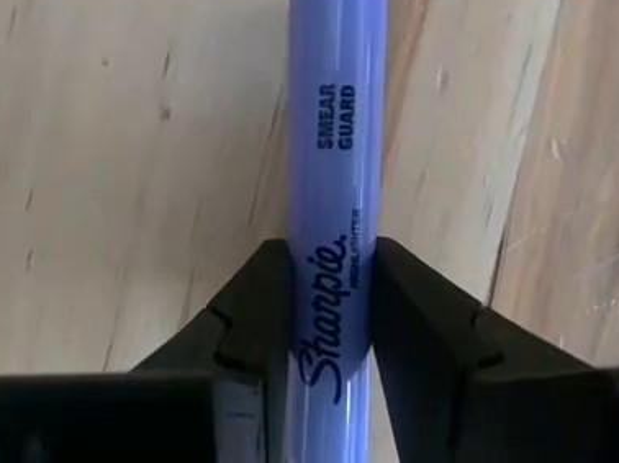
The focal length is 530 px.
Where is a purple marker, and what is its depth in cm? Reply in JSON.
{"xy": [339, 2], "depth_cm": 8.9}
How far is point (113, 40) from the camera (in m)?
0.104
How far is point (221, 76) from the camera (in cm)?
10.5
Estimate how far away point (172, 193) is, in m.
0.105
